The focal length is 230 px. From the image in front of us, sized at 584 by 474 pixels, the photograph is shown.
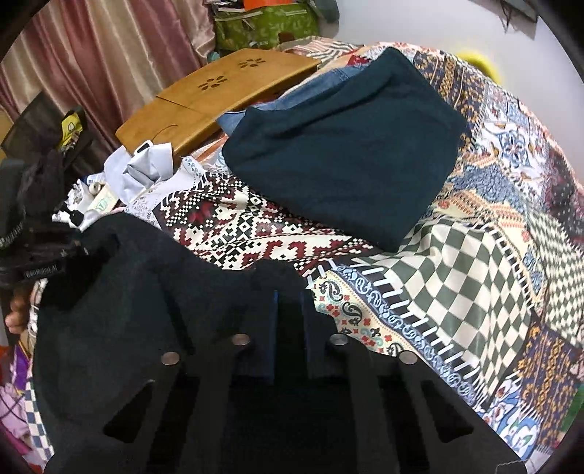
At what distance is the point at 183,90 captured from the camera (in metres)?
0.448

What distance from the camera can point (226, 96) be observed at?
15.72 inches

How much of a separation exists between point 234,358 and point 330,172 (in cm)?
20.6

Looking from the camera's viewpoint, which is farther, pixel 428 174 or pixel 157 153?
pixel 157 153

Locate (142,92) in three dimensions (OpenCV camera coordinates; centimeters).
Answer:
(-85.3, -89.7, 92.0)

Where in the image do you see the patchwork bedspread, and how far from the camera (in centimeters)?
[456, 274], 13.0 centimeters

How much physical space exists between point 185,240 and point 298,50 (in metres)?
0.722

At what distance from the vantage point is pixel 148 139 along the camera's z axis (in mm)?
378

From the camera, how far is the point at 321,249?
0.183 m

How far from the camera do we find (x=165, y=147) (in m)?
0.325

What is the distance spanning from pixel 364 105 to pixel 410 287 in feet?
0.796

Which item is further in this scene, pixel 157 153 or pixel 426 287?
pixel 157 153

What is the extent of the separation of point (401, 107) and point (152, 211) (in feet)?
1.168

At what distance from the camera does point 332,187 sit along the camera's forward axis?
21.8 centimetres

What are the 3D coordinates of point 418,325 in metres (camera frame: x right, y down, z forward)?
(0.085, 0.053, 0.119)

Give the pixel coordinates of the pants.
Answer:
(146,310)

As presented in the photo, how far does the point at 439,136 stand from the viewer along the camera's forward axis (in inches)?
9.25

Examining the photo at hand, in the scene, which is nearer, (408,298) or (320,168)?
(408,298)

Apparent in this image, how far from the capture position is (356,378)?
58mm

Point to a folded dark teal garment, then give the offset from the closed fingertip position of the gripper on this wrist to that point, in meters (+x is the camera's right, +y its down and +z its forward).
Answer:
(347, 153), offset (0.069, -0.137, 0.105)

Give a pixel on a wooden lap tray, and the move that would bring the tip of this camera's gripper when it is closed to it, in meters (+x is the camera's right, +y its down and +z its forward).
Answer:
(219,91), offset (-0.150, -0.379, 0.284)
